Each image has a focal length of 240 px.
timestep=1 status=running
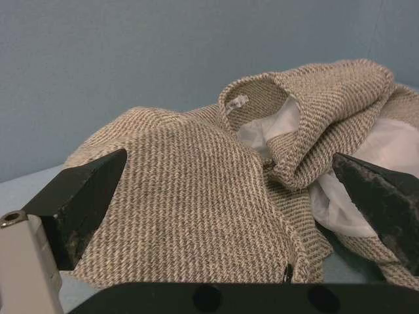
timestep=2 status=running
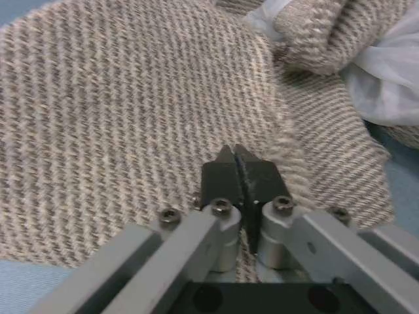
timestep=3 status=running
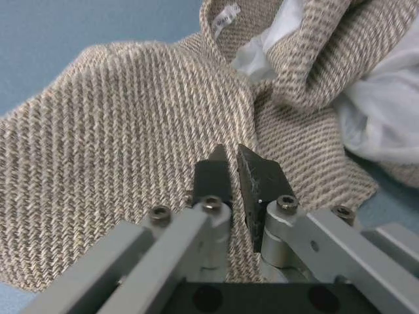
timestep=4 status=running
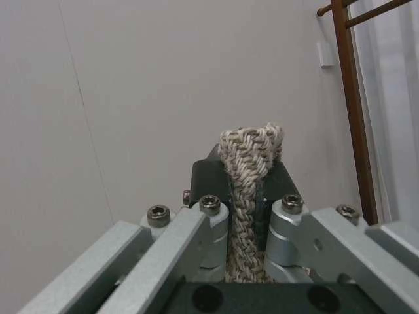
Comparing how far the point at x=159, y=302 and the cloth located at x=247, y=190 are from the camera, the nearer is the point at x=159, y=302.
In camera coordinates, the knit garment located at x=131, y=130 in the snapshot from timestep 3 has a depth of 12.9 cm.
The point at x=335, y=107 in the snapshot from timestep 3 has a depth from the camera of 16.3 cm.
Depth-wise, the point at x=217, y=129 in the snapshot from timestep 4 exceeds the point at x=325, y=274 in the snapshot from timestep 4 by 45.6 cm.
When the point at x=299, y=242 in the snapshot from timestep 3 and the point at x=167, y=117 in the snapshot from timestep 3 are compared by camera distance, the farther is the point at x=167, y=117 in the snapshot from timestep 3.
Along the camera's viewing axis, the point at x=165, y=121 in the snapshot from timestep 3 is 13.6 cm out.
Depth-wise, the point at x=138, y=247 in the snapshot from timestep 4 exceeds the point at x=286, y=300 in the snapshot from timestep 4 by 2.7 cm.
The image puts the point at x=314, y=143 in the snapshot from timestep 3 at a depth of 14.8 cm.
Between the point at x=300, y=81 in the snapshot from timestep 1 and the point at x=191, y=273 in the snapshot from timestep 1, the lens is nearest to the point at x=191, y=273 in the snapshot from timestep 1.
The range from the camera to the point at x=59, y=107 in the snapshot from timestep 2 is 9.4 cm.
